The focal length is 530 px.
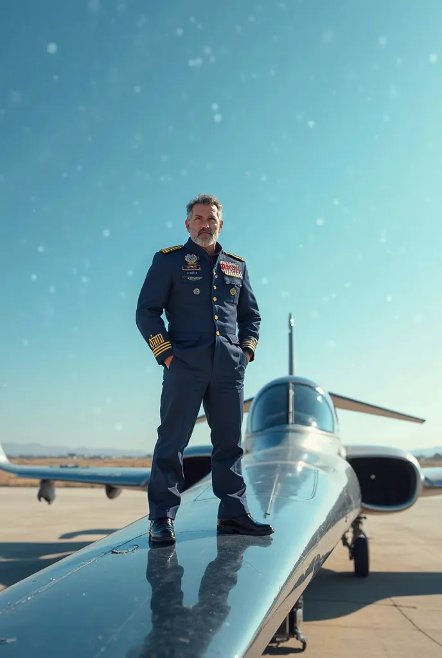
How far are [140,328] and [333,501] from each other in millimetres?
2210

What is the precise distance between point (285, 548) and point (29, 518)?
43.3 feet

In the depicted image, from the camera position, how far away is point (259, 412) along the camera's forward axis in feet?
24.5

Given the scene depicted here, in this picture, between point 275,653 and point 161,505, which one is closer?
point 161,505

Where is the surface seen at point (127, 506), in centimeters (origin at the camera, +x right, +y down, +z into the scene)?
(-325, 617, 1831)

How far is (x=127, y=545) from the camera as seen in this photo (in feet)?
8.29

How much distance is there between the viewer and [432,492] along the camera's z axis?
862 cm

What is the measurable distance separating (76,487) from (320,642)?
3386cm

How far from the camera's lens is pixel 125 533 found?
291 cm

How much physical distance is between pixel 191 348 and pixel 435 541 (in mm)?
10210

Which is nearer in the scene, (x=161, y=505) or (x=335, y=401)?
(x=161, y=505)

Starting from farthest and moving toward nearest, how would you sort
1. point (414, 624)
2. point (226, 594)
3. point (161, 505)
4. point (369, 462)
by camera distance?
1. point (369, 462)
2. point (414, 624)
3. point (161, 505)
4. point (226, 594)

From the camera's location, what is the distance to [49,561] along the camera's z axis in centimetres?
783

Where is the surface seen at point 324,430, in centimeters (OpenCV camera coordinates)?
(140, 138, 718)

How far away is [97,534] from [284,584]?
32.6 ft

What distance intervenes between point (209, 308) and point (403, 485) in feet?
21.2

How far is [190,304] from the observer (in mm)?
3010

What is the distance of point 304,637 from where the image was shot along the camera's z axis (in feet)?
13.2

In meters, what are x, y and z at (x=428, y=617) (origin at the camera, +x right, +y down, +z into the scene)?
(2.03, 2.82, 5.16)

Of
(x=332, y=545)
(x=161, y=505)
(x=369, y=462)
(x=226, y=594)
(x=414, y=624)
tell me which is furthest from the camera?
(x=369, y=462)

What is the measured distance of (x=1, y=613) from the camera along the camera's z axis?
1664 millimetres

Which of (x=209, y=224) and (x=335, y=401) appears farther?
(x=335, y=401)

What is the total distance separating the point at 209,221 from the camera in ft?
9.97
